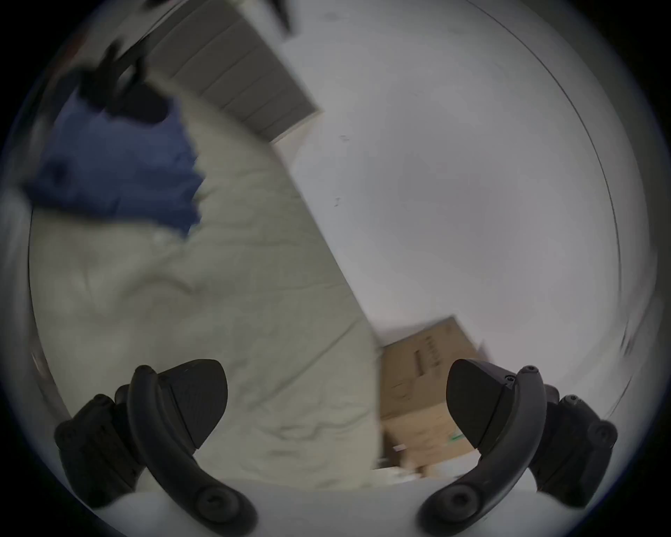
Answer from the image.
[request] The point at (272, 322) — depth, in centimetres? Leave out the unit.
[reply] 44.4
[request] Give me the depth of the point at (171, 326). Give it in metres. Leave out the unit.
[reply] 0.226
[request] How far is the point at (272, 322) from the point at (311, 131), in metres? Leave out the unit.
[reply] 1.163
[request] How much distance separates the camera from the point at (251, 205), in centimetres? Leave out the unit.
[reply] 57.8
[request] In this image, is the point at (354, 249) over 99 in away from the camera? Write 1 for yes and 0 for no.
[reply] 0
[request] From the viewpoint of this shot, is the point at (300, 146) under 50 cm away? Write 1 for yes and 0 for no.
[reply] 0
